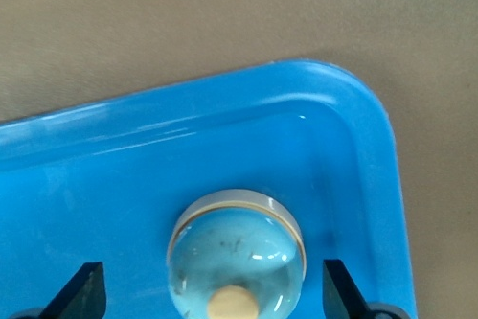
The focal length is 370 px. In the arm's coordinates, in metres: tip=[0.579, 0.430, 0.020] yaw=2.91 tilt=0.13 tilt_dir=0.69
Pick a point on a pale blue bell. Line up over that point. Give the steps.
Pale blue bell: pixel (236, 270)
Where the gripper would land: (213, 267)
Error right in the picture ≈ 0.011 m
Error up in the picture ≈ 0.009 m
Picture right, in the arm's axes = (cos(yaw), sin(yaw)) = (cos(2.91), sin(2.91)) = (-0.973, 0.230)
Picture up, in the arm's axes = (-sin(yaw), cos(yaw)) = (-0.230, -0.973)
Move = error right · picture right + error up · picture up = 0.011 · (-0.973, 0.230) + 0.009 · (-0.230, -0.973) = (-0.013, -0.006) m
New position = tip + move = (0.579, 0.430) + (-0.013, -0.006) = (0.566, 0.424) m
Length of the move = √((-0.013)² + (-0.006)²) = 0.014 m
Lined up to begin with (within 0.02 m)? 0.014 < 0.02, so yes
